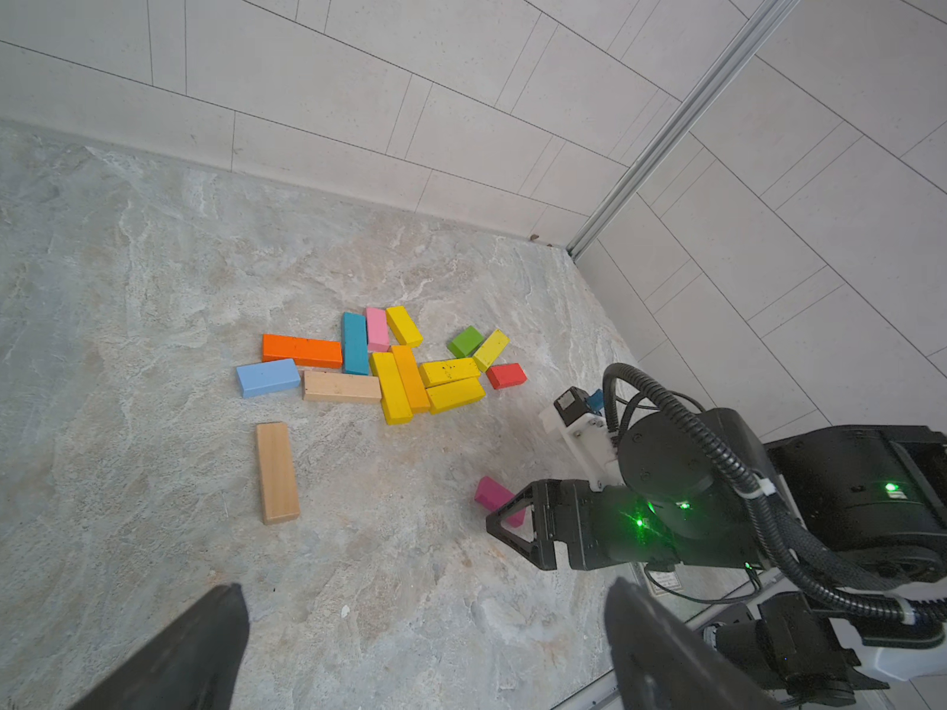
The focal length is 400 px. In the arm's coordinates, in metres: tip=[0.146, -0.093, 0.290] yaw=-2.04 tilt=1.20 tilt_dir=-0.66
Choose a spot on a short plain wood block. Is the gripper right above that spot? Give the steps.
Short plain wood block: at (324, 386)
Going straight down, the gripper lands at: (265, 681)
Gap right in the picture ≈ -0.001 m
Gap up in the picture ≈ 0.243 m
Picture right, in the arm's axes = (cos(yaw), sin(yaw)) = (cos(-2.04), sin(-2.04)) = (-0.452, -0.892)
Picture up, in the arm's axes = (-sin(yaw), cos(yaw)) = (0.892, -0.452)
Move = gap right × picture right + gap up × picture up = -0.001 × (-0.452, -0.892) + 0.243 × (0.892, -0.452) = (0.217, -0.109) m
Goal = tip + move = (0.146, -0.093) + (0.217, -0.109) = (0.363, -0.202) m
Distance to move = √(0.217² + (-0.109)²) = 0.243 m
Lined up (within 0.02 m)? 0.243 ≥ 0.02, so no
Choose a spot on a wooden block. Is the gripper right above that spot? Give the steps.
Wooden block: at (273, 439)
Going straight down, the gripper lands at: (265, 681)
Gap right in the picture ≈ -0.037 m, after correcting for the viewing angle (in raw pixels, the point is right of the landing spot)
Gap up in the picture ≈ 0.171 m
Picture right, in the arm's axes = (cos(yaw), sin(yaw)) = (cos(-2.04), sin(-2.04)) = (-0.452, -0.892)
Picture up, in the arm's axes = (-sin(yaw), cos(yaw)) = (0.892, -0.452)
Move = gap right × picture right + gap up × picture up = -0.037 × (-0.452, -0.892) + 0.171 × (0.892, -0.452) = (0.169, -0.044) m
Goal = tip + move = (0.146, -0.093) + (0.169, -0.044) = (0.315, -0.137) m
Distance to move = √(0.169² + (-0.044)²) = 0.175 m
Lined up (within 0.02 m)? 0.175 ≥ 0.02, so no
